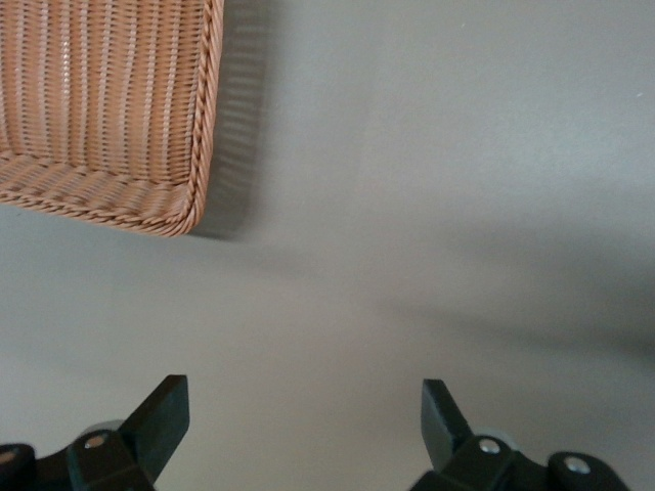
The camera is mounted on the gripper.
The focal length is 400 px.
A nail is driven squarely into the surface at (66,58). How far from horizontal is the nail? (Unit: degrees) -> 88
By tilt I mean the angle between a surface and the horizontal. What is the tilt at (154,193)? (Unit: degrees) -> 63
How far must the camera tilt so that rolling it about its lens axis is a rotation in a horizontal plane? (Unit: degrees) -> 14
